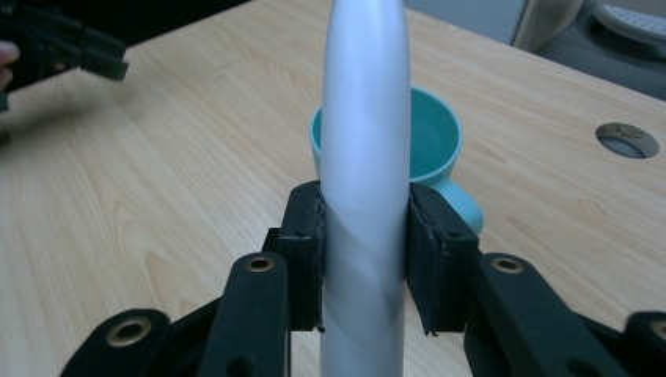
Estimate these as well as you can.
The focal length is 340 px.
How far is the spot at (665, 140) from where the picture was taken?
About 12.3 inches from the camera.
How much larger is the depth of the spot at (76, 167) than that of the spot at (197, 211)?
Around 1.8 inches, I think.
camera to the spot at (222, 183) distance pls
12.3 inches, roughly.
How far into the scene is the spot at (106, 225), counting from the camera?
Close to 11.3 inches.
